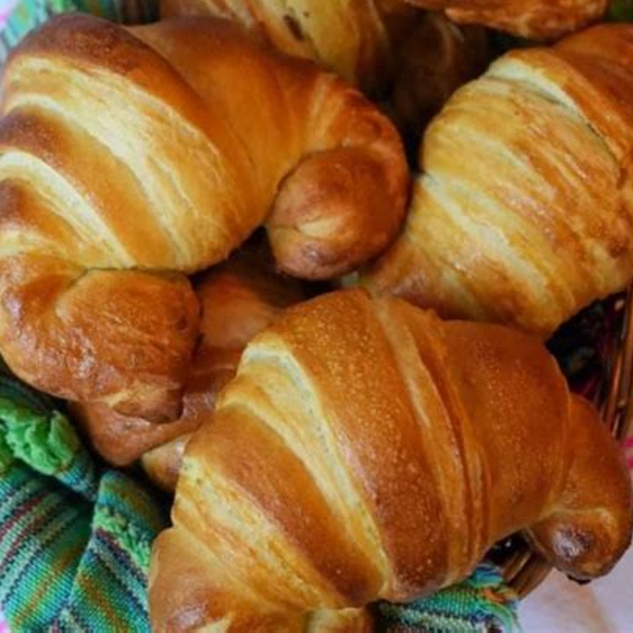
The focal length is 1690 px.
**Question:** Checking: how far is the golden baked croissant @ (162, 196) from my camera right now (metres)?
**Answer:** ~0.462 m

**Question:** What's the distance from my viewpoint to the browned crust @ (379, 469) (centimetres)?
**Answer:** ~42.4 cm

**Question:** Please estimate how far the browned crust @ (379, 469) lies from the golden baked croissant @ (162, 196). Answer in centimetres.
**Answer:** ~9.9 cm

